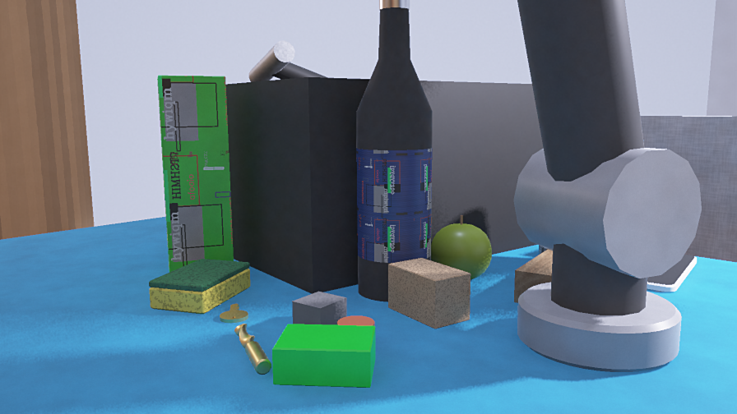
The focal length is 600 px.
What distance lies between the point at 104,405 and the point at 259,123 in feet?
1.202

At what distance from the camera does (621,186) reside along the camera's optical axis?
0.412 metres

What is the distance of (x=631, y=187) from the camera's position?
1.363 feet

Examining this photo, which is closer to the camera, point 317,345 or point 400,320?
point 317,345

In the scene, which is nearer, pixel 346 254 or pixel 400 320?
pixel 400 320

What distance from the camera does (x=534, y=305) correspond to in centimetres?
47.6

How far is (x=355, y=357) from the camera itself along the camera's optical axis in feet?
1.344

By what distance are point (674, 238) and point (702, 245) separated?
23.53 inches

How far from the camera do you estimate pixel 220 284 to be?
1.929ft

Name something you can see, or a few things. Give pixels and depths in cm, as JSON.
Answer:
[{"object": "sponge", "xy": [199, 286], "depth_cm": 55.9}, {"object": "bottle", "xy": [392, 158], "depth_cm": 57.3}, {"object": "block", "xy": [325, 356], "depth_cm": 41.1}]

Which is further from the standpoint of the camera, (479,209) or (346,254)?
(479,209)

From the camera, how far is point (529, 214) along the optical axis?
48.7 centimetres

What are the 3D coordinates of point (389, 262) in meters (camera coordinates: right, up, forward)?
(0.021, -0.054, 0.590)

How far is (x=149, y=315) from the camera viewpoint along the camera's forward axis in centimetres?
56.1

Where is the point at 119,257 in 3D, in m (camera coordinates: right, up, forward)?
(-0.324, -0.066, 0.784)

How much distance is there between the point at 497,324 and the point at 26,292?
19.15 inches

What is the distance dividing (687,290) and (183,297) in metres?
0.510

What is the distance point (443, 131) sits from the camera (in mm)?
706
